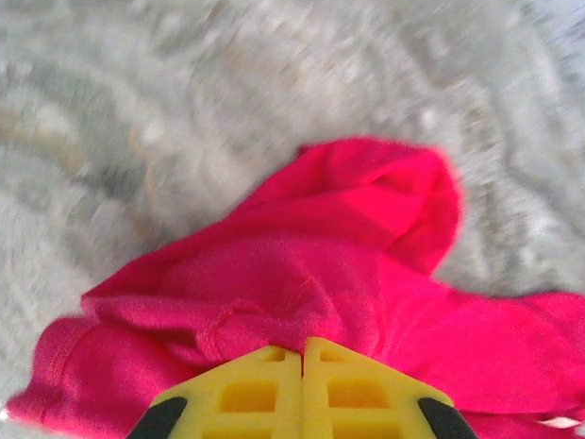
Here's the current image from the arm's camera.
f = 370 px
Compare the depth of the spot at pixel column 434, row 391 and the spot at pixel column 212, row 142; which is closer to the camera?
spot at pixel column 434, row 391
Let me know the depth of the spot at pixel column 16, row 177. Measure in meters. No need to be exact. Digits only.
0.21
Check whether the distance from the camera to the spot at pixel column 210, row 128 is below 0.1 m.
no
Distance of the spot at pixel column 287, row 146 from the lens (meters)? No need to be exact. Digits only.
0.28
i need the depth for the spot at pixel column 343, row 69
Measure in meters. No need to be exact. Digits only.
0.29
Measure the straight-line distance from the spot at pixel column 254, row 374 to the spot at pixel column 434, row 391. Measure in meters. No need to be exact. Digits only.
0.03
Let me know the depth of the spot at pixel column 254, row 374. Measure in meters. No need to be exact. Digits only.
0.07
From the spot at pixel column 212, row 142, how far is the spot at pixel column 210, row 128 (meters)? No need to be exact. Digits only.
0.01
